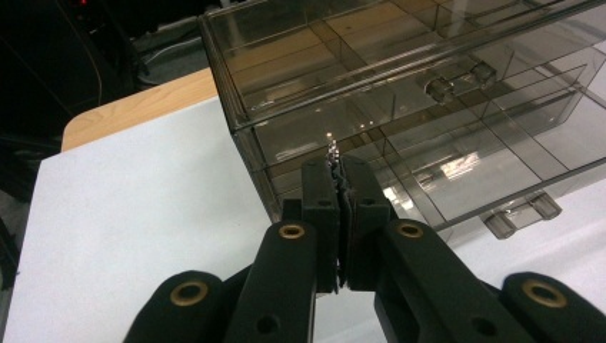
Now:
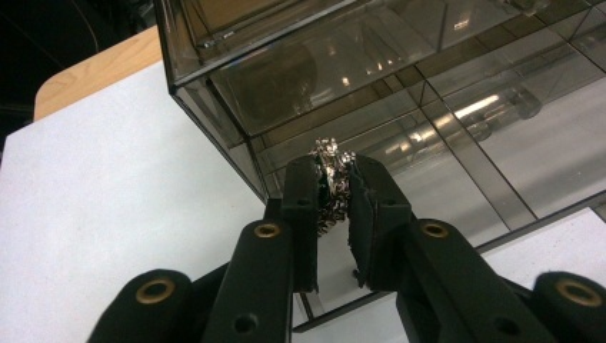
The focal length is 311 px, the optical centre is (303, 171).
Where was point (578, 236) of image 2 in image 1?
[491, 252]
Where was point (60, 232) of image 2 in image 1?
[89, 240]
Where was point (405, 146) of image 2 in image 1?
hidden
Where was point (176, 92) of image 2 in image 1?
[234, 133]
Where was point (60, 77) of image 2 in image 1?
[88, 115]
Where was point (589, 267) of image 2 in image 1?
[498, 274]
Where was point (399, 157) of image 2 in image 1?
hidden
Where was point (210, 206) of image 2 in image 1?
[221, 224]
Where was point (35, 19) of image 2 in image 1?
[46, 59]
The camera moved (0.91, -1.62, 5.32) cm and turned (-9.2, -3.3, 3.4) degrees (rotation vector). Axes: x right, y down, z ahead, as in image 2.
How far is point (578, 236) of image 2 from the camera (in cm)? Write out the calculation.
Same point in image 1: (491, 252)
Lens distortion: small
Without the rotation = (491, 252) rotated by (9.2, 3.3, -3.4) degrees = (514, 191)
Parallax in x = 514 − 578 = -64 px
Pixels from centre = 514 − 303 = 211 px
Depth = (focal length × move right − pixels from centre × move ahead) ÷ parallax = (311 × 0.91 − 211 × 5.32) ÷ (-64) = (283.01 − 1122.52) ÷ (-64) = -839.51 ÷ (-64) = 13.1 cm
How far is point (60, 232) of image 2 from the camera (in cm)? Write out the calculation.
Same point in image 1: (89, 240)
Lens distortion: small
Without the rotation = (89, 240) rotated by (9.2, 3.3, -3.4) degrees = (122, 199)
Parallax in x = 122 − 60 = 62 px
Pixels from centre = 122 − 303 = -181 px
Depth = (focal length × move right − pixels from centre × move ahead) ÷ parallax = (311 × 0.91 − (-181) × 5.32) ÷ 62 = (283.01 − (-962.92)) ÷ 62 = 1245.93 ÷ 62 = 20.1 cm
